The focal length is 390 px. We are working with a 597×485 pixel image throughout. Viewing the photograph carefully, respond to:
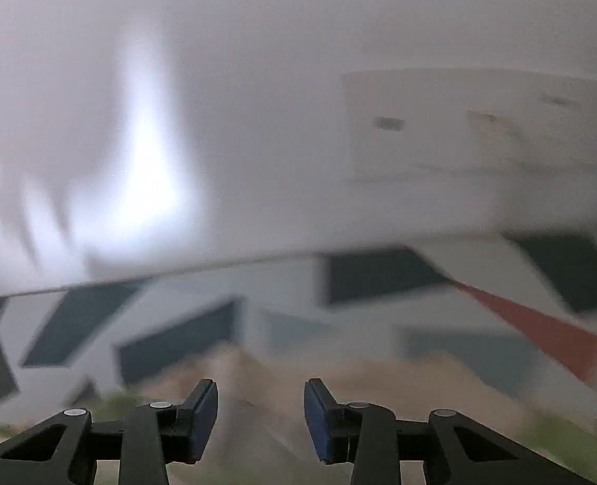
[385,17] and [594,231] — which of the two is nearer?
[385,17]

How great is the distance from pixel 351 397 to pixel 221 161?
8.57 inches

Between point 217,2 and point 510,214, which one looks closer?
point 217,2

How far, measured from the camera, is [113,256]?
0.364 meters

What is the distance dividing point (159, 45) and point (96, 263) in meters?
0.227

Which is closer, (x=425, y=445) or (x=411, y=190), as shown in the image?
(x=425, y=445)

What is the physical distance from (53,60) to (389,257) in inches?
13.67

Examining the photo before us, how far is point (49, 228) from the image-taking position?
34.8 cm

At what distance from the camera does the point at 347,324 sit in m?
0.270

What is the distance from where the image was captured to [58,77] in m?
0.278

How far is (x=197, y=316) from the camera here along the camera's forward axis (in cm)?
29.6

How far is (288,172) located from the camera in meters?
0.331

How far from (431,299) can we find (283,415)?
0.144 meters

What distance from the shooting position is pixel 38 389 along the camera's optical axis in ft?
0.782

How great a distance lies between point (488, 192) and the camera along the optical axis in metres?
0.337

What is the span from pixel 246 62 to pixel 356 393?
9.96 inches

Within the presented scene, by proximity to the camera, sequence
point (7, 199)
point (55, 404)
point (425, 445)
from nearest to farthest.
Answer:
1. point (425, 445)
2. point (55, 404)
3. point (7, 199)

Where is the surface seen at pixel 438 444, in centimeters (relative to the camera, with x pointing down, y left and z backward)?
(4.3, -3.2, -7.4)

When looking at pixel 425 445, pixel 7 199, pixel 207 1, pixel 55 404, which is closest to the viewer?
pixel 425 445

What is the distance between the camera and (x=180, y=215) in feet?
1.137

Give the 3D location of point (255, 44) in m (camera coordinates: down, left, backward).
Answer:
(-0.158, 0.030, -0.280)

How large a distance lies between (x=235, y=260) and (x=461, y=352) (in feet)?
0.719

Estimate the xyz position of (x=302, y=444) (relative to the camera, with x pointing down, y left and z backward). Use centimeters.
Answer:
(10.4, -0.4, -18.5)
